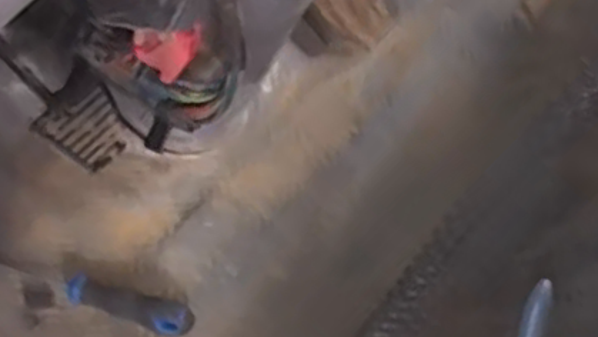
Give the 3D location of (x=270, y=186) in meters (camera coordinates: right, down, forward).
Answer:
(-0.028, 0.018, 0.836)

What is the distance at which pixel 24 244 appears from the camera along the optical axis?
2.500ft

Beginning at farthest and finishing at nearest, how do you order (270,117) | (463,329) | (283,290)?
(270,117), (283,290), (463,329)

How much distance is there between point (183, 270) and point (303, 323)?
0.12 meters

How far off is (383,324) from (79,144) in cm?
28.1

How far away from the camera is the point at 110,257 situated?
0.77 metres

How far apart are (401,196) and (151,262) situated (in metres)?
0.24

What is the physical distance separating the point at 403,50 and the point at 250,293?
0.32 m

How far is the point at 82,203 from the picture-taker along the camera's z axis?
2.579 ft

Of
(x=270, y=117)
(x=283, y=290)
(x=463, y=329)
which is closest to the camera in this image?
(x=463, y=329)

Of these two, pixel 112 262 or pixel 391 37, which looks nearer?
pixel 112 262

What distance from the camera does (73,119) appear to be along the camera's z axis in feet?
2.18

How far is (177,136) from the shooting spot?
2.641ft

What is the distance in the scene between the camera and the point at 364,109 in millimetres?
872

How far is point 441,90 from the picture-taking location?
0.88 metres

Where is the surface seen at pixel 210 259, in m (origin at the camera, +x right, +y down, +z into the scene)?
(-0.081, 0.083, 0.775)

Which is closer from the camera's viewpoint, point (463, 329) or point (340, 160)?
point (463, 329)

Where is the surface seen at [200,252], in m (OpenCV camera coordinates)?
(-0.091, 0.077, 0.778)

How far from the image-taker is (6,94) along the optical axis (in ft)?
2.62

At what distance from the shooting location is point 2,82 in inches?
31.37

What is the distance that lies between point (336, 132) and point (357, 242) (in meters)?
0.13

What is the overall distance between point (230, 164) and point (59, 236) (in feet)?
0.58
